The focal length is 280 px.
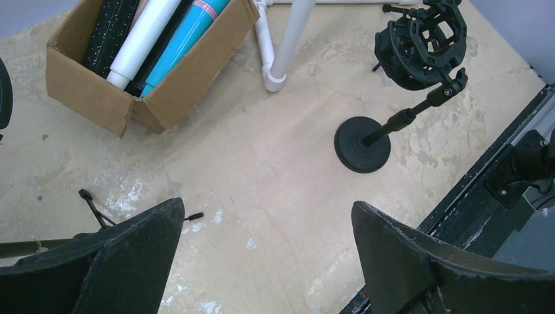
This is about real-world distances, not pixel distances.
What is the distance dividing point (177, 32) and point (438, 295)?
0.43 meters

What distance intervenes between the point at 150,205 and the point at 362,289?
1.237 feet

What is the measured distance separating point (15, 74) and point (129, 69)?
0.755ft

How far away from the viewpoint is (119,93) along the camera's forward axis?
34.2cm

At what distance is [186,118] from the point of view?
0.49m

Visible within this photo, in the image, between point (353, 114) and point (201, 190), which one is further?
point (353, 114)

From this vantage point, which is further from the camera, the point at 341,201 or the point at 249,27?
the point at 341,201

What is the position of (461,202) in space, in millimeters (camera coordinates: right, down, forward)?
(355, 87, 551)

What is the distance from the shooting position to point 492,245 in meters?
0.54

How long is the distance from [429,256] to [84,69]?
409 millimetres

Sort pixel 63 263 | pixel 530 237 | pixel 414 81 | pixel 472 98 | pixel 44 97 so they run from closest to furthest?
pixel 63 263 → pixel 414 81 → pixel 44 97 → pixel 530 237 → pixel 472 98

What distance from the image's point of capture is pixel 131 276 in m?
0.10

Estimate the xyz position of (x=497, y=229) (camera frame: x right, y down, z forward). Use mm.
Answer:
(423, 139, 546)

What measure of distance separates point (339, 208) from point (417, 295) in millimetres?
433

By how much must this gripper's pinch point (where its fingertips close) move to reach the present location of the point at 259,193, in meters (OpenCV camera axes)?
(-0.030, 0.036, 0.335)

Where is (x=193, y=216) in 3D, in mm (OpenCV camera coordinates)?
(-138, 92, 443)

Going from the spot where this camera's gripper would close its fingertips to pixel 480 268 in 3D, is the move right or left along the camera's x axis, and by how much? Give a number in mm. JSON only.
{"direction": "right", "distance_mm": 51}

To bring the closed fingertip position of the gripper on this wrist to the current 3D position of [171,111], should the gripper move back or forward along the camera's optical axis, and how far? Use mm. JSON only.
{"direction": "forward", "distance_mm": 241}

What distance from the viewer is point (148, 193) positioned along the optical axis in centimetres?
44.9

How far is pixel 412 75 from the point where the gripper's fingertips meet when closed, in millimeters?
237

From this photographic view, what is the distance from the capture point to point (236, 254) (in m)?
0.45

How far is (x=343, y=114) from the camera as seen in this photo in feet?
1.80

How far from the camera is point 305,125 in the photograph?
1.733 feet

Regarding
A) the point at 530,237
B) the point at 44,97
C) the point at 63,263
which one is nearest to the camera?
the point at 63,263

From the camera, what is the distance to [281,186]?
492 mm

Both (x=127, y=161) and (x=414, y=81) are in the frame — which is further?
(x=127, y=161)

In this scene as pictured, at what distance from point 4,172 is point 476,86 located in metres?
0.90
